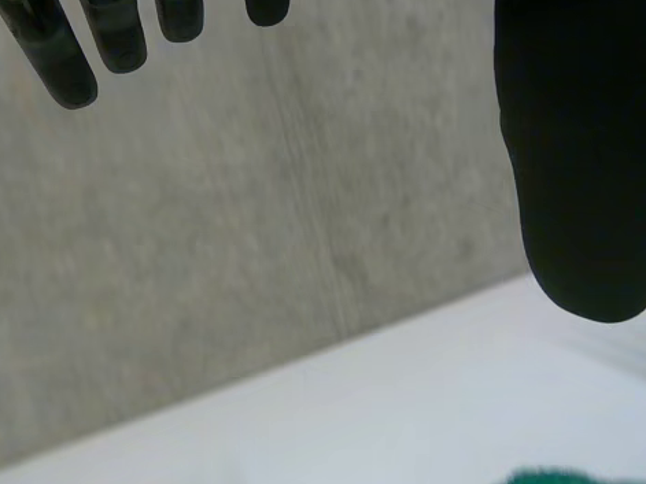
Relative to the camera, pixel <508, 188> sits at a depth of 82.0cm.
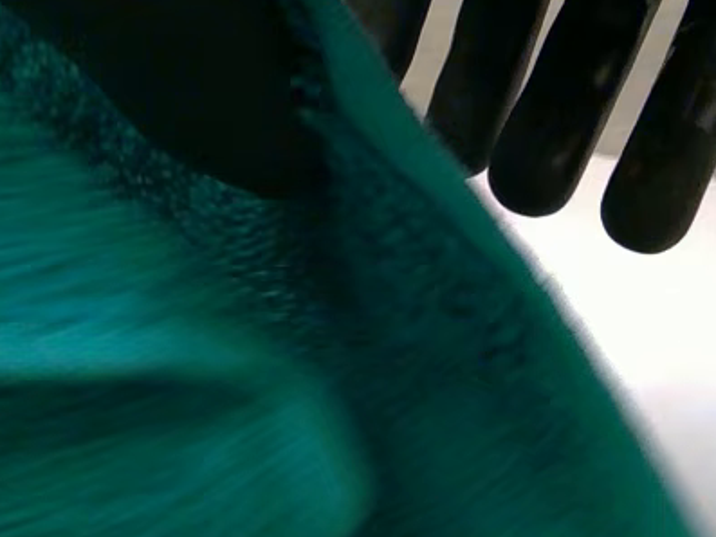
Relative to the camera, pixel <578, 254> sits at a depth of 42.7cm.
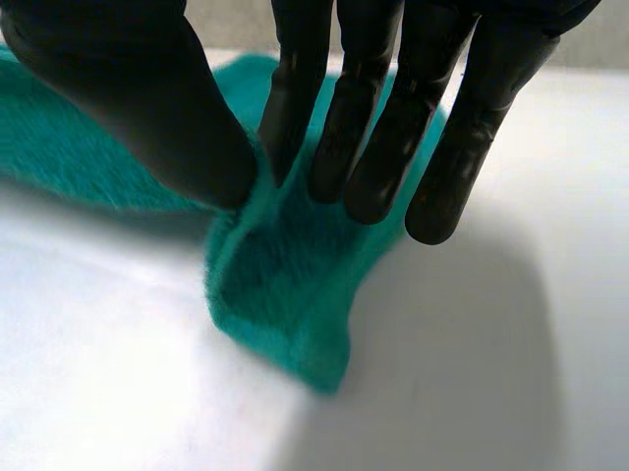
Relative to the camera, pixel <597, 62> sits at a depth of 49.0cm.
